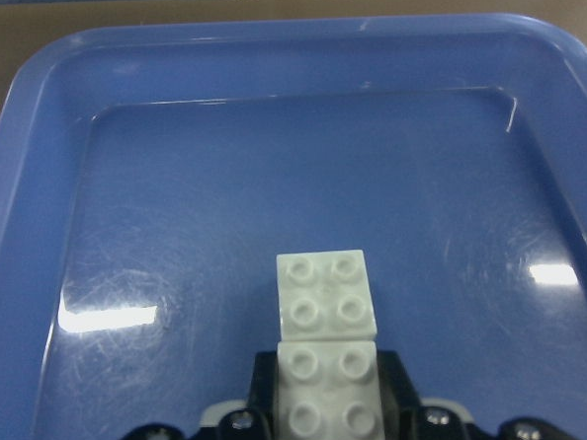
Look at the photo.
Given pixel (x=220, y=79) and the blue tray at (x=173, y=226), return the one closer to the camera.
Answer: blue tray at (x=173, y=226)
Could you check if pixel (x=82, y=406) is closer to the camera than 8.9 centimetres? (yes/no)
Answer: No
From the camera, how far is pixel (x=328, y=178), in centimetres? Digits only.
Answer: 21.1
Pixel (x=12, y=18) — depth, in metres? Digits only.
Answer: 0.272
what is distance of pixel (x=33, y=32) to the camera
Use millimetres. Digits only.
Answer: 265
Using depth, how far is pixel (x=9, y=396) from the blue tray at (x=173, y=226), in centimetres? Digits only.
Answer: 8.3
